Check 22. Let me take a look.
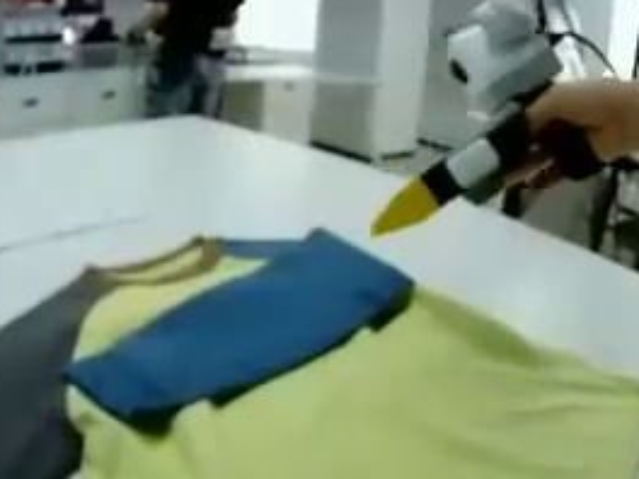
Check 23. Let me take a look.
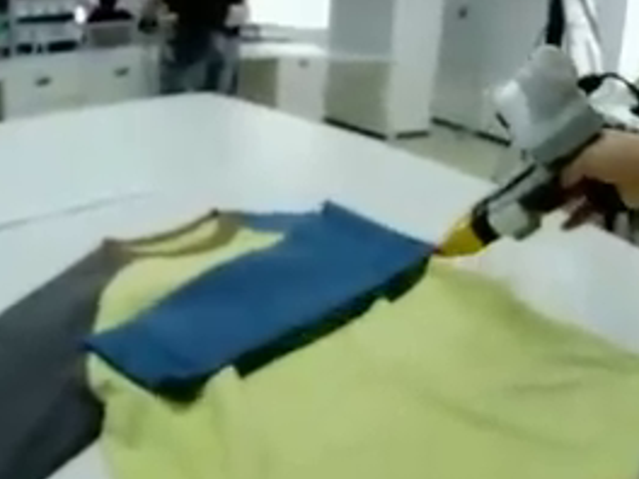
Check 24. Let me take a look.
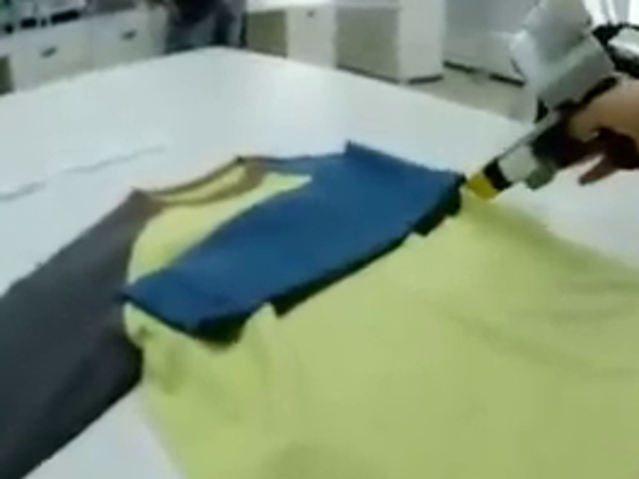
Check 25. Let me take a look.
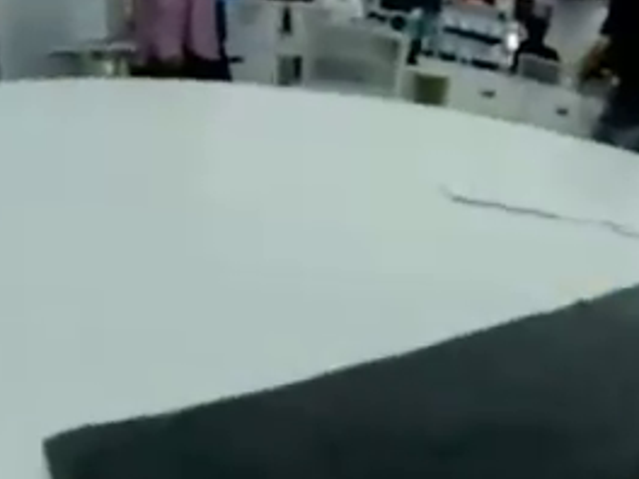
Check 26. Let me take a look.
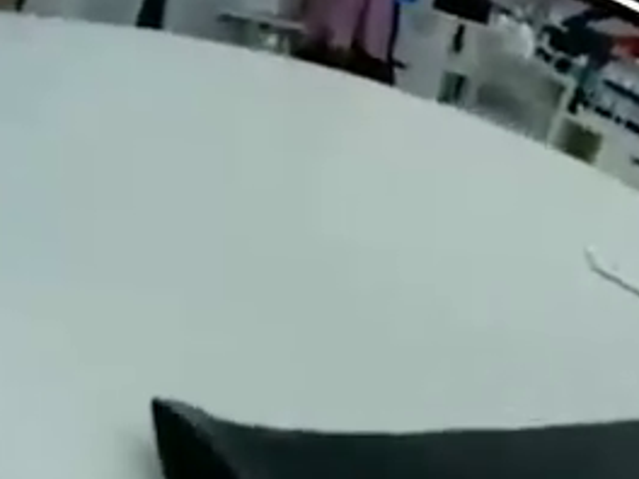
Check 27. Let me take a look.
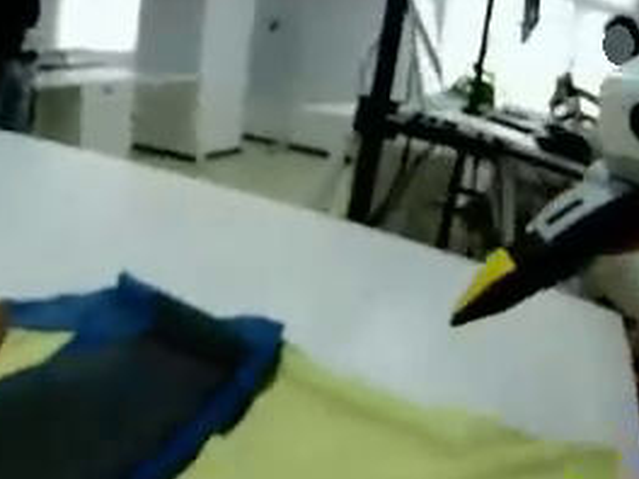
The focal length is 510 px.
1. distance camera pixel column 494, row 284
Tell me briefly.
It's roughly 0.9 feet from the lens.
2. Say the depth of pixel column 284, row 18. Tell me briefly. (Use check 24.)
9.4 feet or so.
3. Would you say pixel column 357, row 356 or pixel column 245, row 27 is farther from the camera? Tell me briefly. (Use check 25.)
Pixel column 245, row 27 is the more distant one.
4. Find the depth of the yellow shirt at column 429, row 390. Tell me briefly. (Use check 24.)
Looks like 0.8 feet.
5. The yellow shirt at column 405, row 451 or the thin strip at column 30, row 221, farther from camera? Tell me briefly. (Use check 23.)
The thin strip.
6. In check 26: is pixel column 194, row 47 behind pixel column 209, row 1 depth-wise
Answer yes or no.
No.
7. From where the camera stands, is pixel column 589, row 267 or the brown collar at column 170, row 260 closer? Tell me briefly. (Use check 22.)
It's the brown collar at column 170, row 260.
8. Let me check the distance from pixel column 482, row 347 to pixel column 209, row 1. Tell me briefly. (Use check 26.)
About 9.0 feet apart.
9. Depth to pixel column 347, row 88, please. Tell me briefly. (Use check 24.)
It's 2.7 feet away.
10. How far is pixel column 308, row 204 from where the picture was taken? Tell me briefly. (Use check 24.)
The depth is 1.4 feet.
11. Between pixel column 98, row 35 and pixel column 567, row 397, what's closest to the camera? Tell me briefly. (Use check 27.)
Pixel column 567, row 397 is closest.
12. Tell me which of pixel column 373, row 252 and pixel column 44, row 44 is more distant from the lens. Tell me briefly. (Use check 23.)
Pixel column 44, row 44 is further.
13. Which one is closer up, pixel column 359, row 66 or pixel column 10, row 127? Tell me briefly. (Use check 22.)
Pixel column 10, row 127, I think.
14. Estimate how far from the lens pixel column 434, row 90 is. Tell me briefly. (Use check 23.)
Somewhere near 17.3 feet.
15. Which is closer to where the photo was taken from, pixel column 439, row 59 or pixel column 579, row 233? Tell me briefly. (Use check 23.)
Pixel column 579, row 233, by the look of it.
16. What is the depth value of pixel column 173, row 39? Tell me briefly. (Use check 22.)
It's about 7.5 feet away.
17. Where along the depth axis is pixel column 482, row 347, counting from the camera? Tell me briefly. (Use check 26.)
Around 1.0 feet.
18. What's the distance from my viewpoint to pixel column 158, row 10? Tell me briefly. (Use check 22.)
Somewhere near 7.3 feet.
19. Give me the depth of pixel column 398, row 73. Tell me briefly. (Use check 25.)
Somewhere near 7.3 feet.
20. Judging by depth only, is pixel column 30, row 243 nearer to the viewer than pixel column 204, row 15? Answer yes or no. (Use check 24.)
Yes.
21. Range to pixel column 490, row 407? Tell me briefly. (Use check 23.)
It's about 1.0 feet away.
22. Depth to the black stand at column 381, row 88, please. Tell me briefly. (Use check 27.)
Roughly 2.6 feet from the viewpoint.
